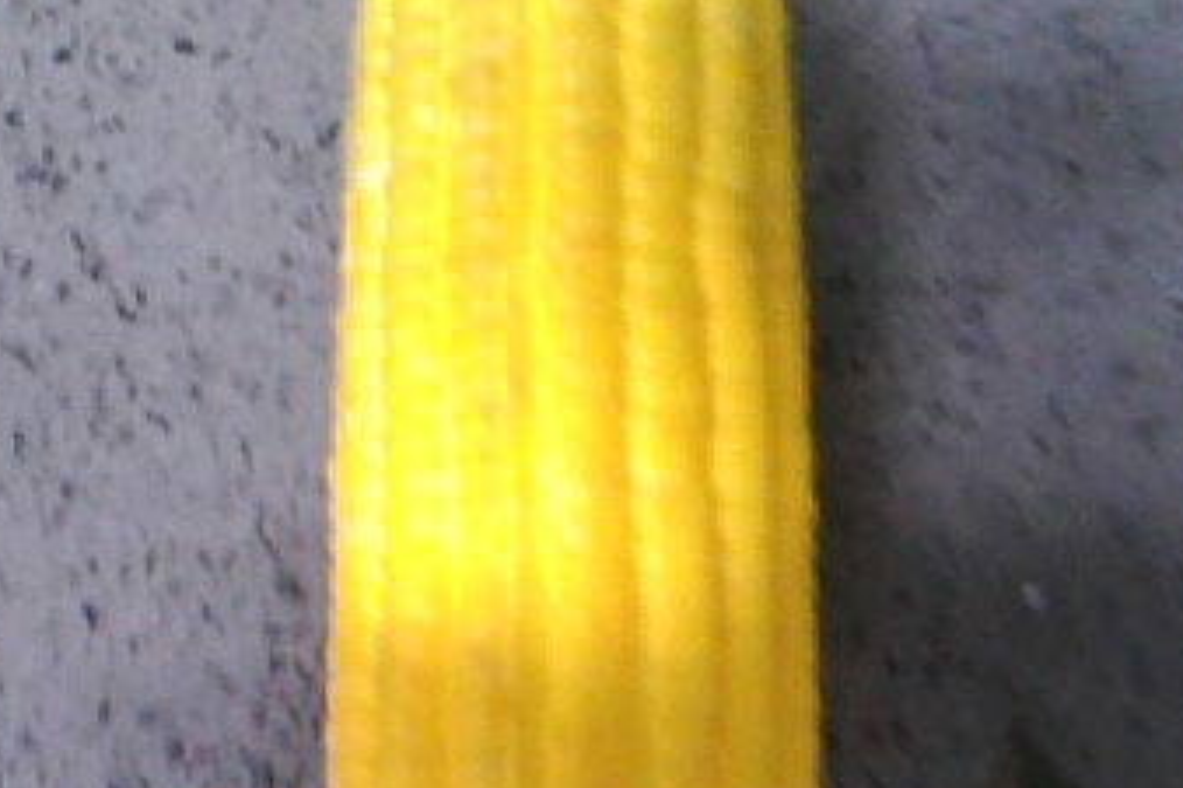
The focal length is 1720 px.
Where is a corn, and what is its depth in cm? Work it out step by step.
Location: (572, 698)
Edges: (341, 350), (806, 350)
Apparent size = 806 - 341 = 465 px
Actual size ≈ 4.8 cm
Distance = focal length * actual size / apparent size = 1720 * 4.8 / 465 = 17.8 cm
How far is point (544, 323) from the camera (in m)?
0.169
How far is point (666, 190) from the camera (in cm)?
17.2
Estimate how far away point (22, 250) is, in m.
0.219
